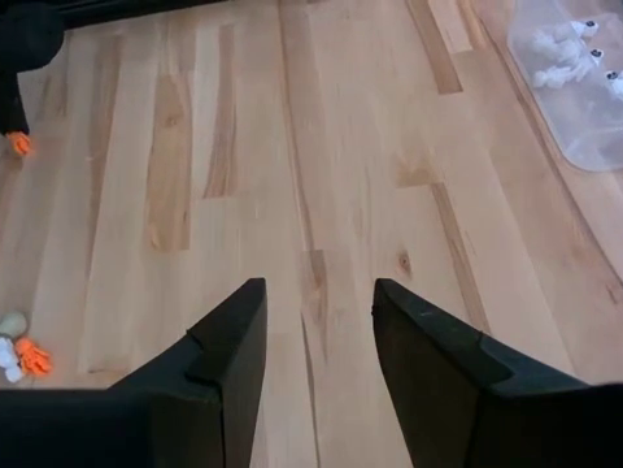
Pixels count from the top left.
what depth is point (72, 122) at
0.430m
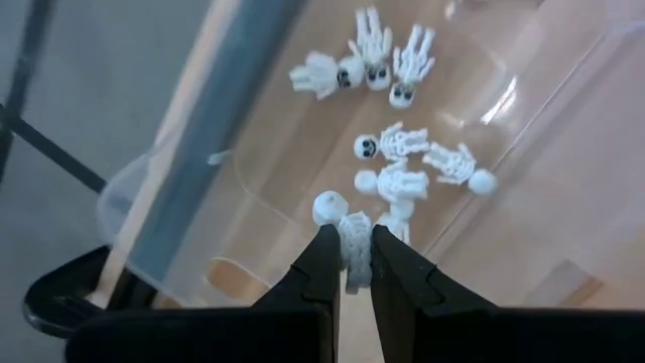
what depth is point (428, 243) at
0.178m
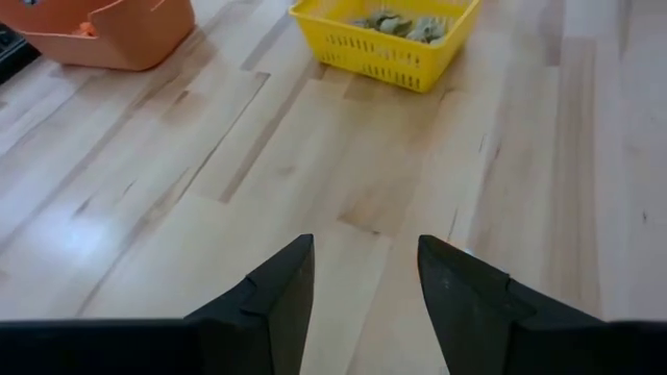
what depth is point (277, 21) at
0.410m
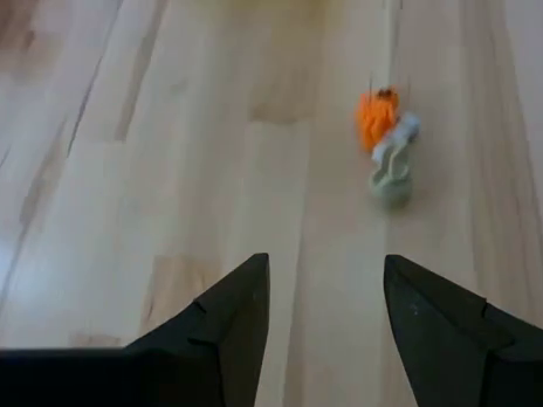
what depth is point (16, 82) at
0.321m
